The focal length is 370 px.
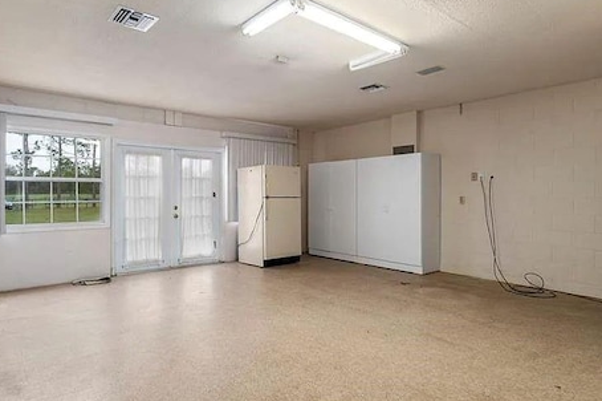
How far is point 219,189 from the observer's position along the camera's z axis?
664 cm

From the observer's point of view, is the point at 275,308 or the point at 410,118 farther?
the point at 410,118

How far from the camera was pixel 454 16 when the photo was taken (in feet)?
9.71

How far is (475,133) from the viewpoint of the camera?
18.6ft

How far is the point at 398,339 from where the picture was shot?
317 cm

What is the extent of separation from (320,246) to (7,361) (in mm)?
5467

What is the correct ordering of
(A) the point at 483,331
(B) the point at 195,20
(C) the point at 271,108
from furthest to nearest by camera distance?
(C) the point at 271,108 > (A) the point at 483,331 > (B) the point at 195,20

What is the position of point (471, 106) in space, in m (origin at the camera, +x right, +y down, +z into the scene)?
(2.53, -1.40, 5.71)

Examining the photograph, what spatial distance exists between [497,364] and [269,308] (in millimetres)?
2115

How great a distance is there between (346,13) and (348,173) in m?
4.06

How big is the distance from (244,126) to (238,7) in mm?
4269

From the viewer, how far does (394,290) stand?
15.8 feet

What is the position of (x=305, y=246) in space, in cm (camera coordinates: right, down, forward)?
(8, 97, 781)

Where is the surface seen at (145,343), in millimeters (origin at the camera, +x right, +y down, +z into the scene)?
(-1281, 1166, 2940)

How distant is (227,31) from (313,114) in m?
3.47

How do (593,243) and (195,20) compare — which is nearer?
(195,20)

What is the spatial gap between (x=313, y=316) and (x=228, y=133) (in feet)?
13.0

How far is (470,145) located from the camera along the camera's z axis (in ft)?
18.7

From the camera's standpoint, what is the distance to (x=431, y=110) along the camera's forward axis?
243 inches

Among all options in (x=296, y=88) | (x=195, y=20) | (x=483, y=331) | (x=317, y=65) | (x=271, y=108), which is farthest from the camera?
(x=271, y=108)

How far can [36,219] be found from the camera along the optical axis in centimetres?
474

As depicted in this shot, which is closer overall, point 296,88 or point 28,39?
point 28,39

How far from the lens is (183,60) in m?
3.71
